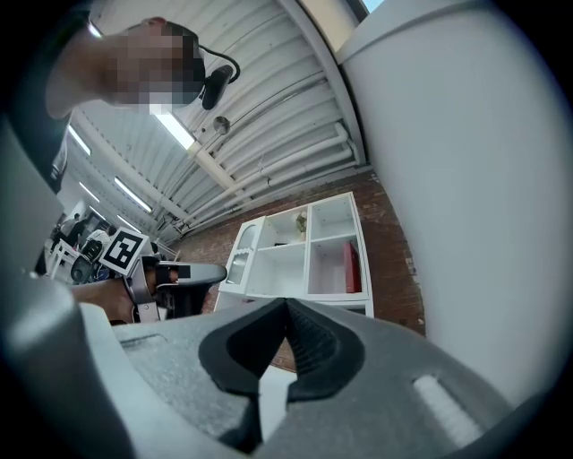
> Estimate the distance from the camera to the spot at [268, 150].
around 1.66 m
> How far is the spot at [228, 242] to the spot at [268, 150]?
around 1.47 m
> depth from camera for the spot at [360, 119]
around 1.07 m
